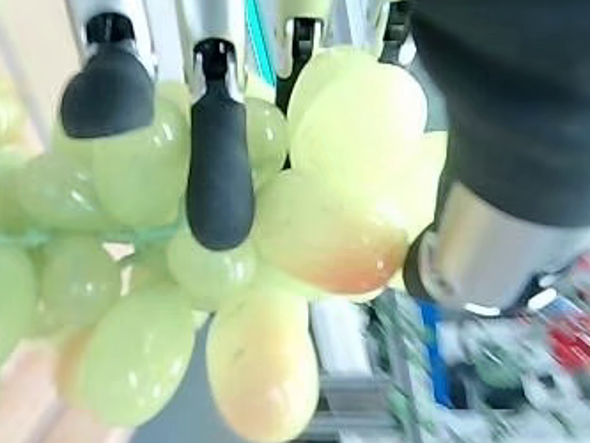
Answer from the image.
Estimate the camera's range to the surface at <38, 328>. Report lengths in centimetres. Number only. 13.2
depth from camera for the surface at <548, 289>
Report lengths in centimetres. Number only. 9.8
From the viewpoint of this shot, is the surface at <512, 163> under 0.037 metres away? nope
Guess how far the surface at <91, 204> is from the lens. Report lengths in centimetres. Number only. 13.1
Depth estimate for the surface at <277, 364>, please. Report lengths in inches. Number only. 5.2
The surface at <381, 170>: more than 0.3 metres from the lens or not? nope
